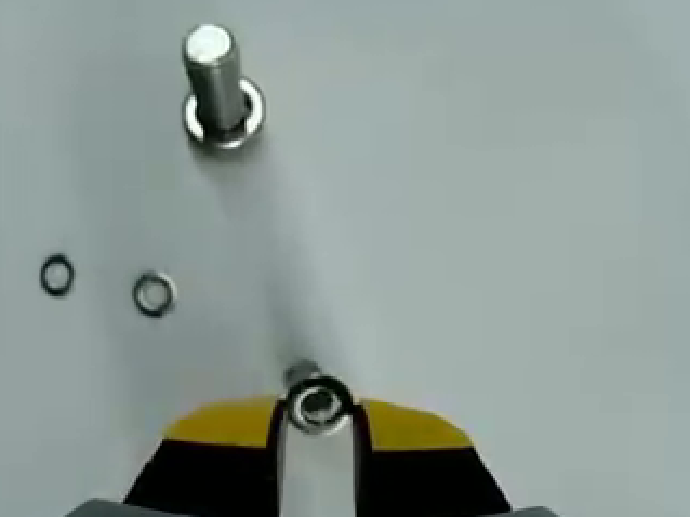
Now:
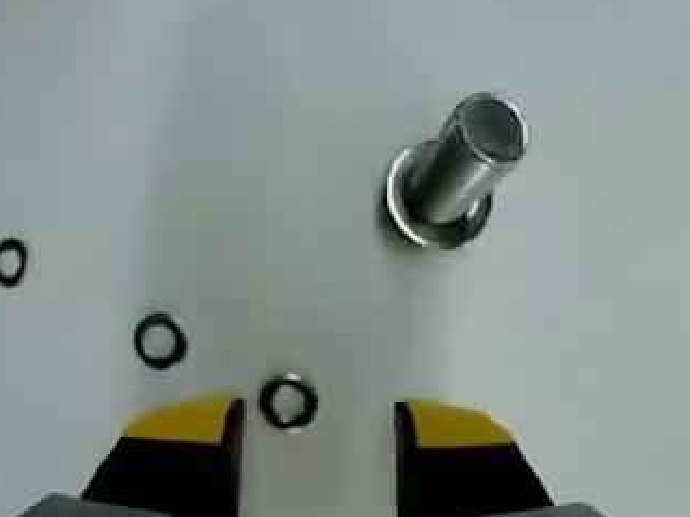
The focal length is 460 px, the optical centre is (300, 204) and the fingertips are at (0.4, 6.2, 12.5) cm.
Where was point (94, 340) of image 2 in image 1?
[17, 295]
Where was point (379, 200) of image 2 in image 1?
[185, 129]
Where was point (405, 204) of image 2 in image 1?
[200, 123]
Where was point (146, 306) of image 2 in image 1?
[48, 252]
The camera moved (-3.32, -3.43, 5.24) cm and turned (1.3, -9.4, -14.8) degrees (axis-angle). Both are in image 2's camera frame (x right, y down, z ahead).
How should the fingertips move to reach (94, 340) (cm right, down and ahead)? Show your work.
Same point in image 1: (17, 295)
Lens distortion: too large to triangulate
Estimated depth ≈ 14.7 cm
Right of the camera ≈ -7.4 cm
Down from the camera ≈ 4.9 cm
Offset = (right, down, depth) − fingertips = (-7.4, 4.9, 14.7) − (0.4, 6.2, 12.5) = (-7.8, -1.3, 2.2) cm
Between the fingers? no
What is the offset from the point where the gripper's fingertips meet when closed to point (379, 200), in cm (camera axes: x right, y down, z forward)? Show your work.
Same point in image 1: (185, 129)
Lens distortion: small
With the camera's turn undone = (185, 129) rotated by (-1.3, 9.4, 14.8) degrees = (283, 125)
Shift in x = 283 − 379 = -96 px
Pixels from centre = 283 − 300 = -17 px
Depth = (focal length × move right − pixels from centre × move ahead) / shift = (460 × (-3.32) − (-17) × 5.24) / (-96) = (-1527.2 − (-89.08)) / (-96) = -1438.12 / (-96) = 15.0 cm
Right of the camera = (x − centre x) × depth / focal length = (379 − 300) × 15.0 / 460 = 2.6 cm
Down from the camera = (y − centre y) × depth / focal length = (200 − 204) × 15.0 / 460 = -0.1 cm
Offset = (right, down, depth) − fingertips = (2.6, -0.1, 15.0) − (0.4, 6.2, 12.5) = (2.2, -6.3, 2.5) cm
Between the fingers? no
